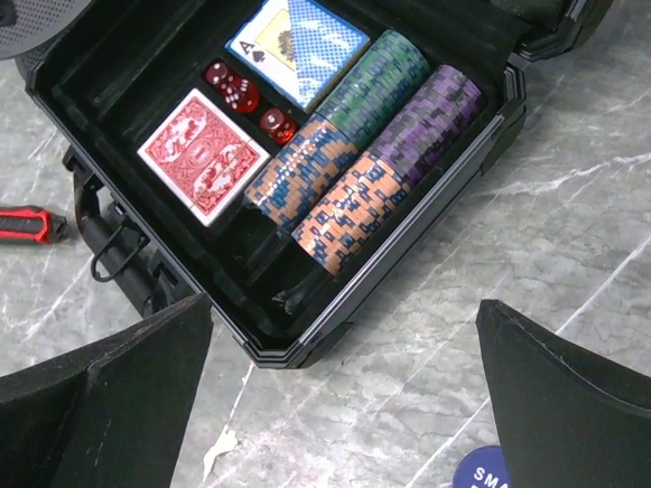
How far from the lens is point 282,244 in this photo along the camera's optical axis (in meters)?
0.308

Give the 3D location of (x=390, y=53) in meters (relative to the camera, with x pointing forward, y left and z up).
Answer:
(0.291, -0.039, 0.115)

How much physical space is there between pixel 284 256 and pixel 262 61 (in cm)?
14.3

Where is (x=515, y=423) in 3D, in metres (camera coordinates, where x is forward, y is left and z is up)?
(0.110, -0.045, -0.042)

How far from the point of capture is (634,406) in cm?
6.6

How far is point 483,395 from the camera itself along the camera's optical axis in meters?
0.270

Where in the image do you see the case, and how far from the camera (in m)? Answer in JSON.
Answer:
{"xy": [135, 61], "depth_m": 0.409}

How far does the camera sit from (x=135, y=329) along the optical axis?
118mm

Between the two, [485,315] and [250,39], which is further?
[250,39]

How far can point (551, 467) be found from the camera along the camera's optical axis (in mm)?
89

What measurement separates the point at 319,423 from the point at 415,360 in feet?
0.235

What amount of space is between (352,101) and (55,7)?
0.256 meters

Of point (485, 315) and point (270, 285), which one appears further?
point (270, 285)

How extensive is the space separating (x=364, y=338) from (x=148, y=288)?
15.6 cm

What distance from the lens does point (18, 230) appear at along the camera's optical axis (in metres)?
0.417

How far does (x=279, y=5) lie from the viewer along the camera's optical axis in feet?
1.158

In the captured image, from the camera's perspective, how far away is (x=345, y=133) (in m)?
0.294

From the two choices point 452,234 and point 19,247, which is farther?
point 19,247
